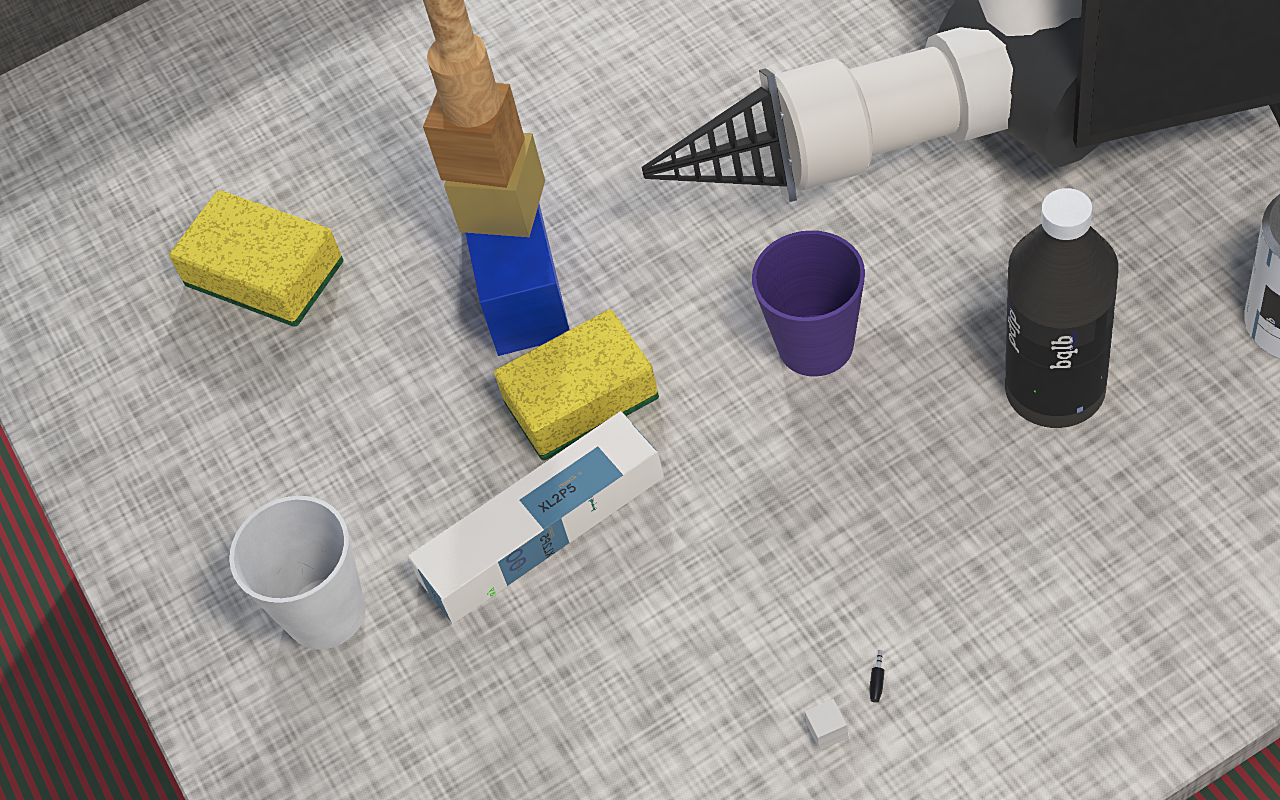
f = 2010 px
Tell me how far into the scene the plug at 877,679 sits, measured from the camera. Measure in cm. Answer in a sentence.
It's 127 centimeters away.
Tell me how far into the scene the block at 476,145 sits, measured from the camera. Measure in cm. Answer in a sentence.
It's 136 centimeters away.
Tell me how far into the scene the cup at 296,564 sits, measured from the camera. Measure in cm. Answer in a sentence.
It's 136 centimeters away.
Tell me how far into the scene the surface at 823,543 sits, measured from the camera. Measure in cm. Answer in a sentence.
It's 134 centimeters away.
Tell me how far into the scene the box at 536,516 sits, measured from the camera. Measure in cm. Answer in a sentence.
It's 134 centimeters away.
